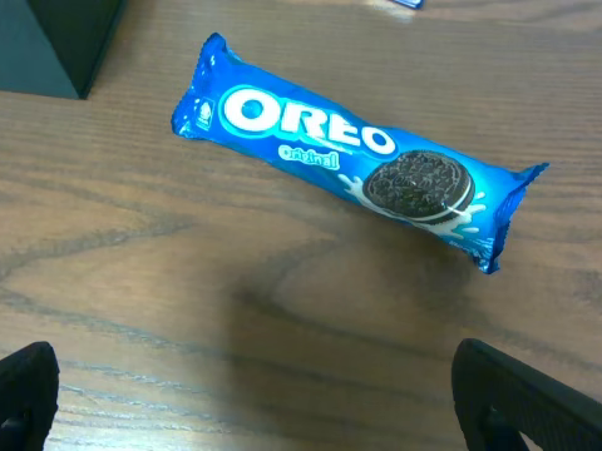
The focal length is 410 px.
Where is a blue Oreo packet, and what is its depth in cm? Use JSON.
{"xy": [345, 149], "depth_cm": 19.3}
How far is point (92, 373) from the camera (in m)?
0.191
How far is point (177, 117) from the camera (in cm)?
22.4
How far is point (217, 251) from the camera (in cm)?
21.6
